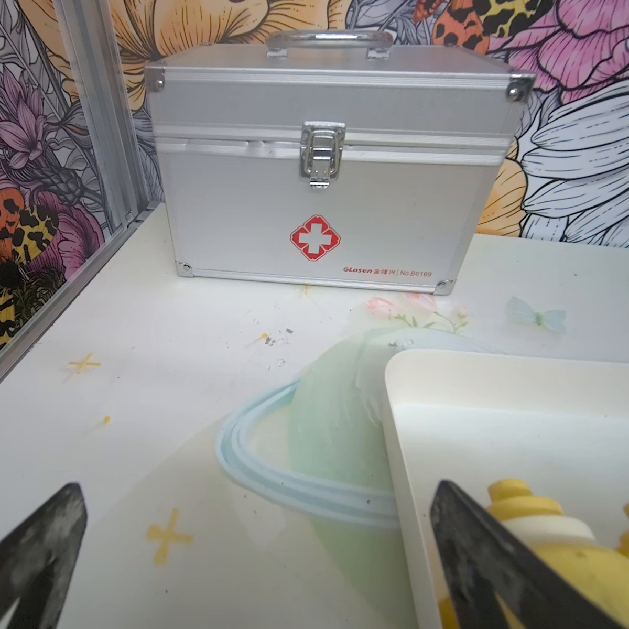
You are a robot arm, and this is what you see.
Q1. Check whether the end effector's approach axis comes within 4 cm of the silver first-aid case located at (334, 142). Reply YES or NO.
A1. NO.

Q2. With 8.2 cm more along my pointing direction, would I still be short of the silver first-aid case? Reply YES or NO.
A2. YES.

